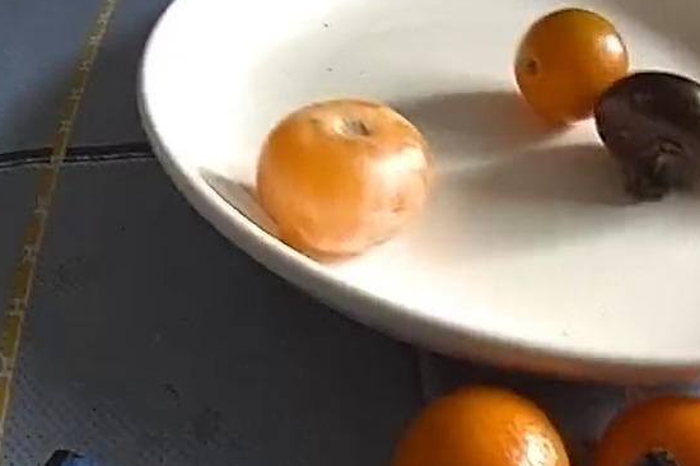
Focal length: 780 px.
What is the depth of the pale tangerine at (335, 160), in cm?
19.4
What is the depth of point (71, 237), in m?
0.222
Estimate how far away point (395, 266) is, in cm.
20.0
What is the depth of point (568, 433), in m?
0.177
